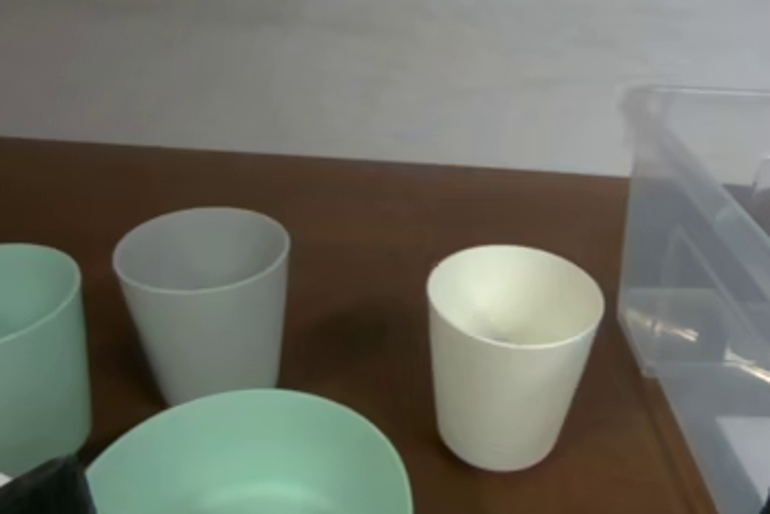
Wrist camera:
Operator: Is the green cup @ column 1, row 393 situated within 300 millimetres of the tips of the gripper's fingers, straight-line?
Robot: Yes
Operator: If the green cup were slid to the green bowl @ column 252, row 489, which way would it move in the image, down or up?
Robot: down
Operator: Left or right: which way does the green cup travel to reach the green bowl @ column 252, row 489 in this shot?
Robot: right
